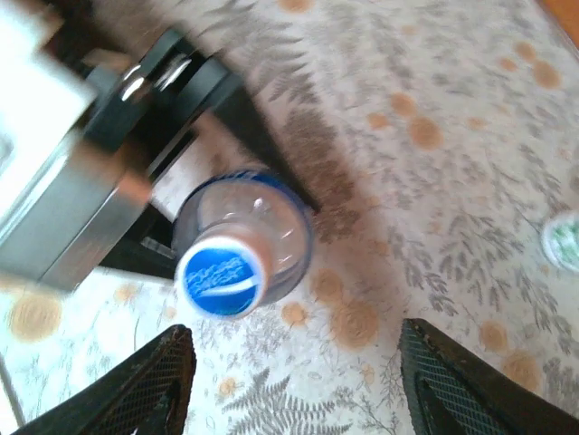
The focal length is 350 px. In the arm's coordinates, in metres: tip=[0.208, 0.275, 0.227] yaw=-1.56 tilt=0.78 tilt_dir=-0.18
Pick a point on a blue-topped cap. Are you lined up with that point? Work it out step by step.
Blue-topped cap: at (222, 275)
Spot straight below the gripper: (250, 332)
Offset right in the picture: about -0.022 m
Offset up in the picture: about 0.019 m
Picture right, in the arm's axes = (cos(yaw), sin(yaw)) = (cos(-1.56), sin(-1.56)) = (0.011, -1.000)
Picture up, in the arm's axes = (-sin(yaw), cos(yaw)) = (1.000, 0.011)
Move = offset right * picture right + offset up * picture up = -0.022 * (0.011, -1.000) + 0.019 * (1.000, 0.011) = (0.019, 0.022) m
New position = tip + move = (0.208, 0.275) + (0.019, 0.022) = (0.227, 0.297) m
Length of the move = sqrt(0.019^2 + 0.022^2) = 0.029 m
Lined up (within 0.02 m)? 0.029 >= 0.02, so no
